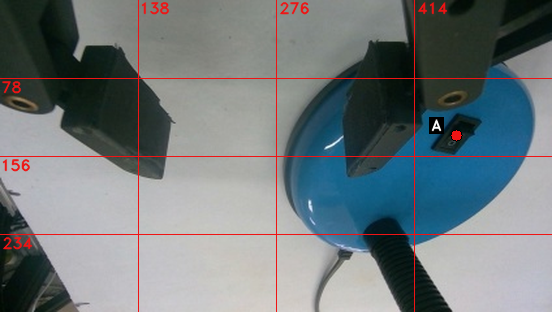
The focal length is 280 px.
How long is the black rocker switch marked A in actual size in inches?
0.8

